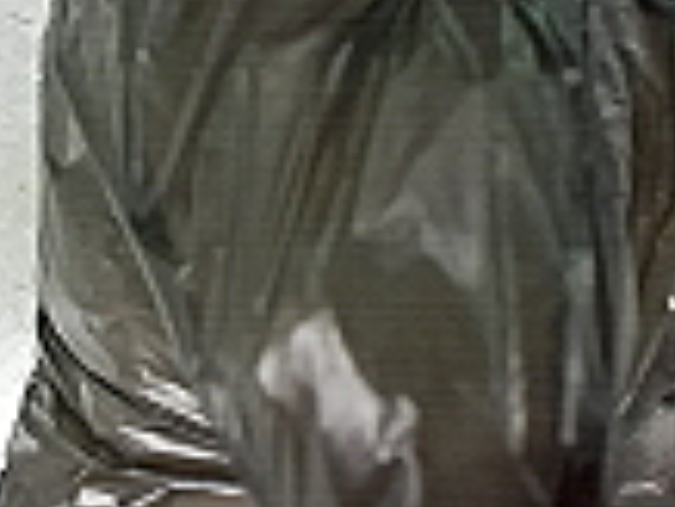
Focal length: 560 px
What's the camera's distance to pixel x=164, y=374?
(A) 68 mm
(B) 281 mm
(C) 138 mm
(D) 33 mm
C
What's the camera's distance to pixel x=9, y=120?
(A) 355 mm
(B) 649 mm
B
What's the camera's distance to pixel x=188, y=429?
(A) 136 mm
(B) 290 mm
A
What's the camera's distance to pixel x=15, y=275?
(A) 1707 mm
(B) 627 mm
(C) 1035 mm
B
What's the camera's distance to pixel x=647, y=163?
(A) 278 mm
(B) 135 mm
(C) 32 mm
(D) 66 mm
B
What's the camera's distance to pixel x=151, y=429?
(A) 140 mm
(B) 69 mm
A
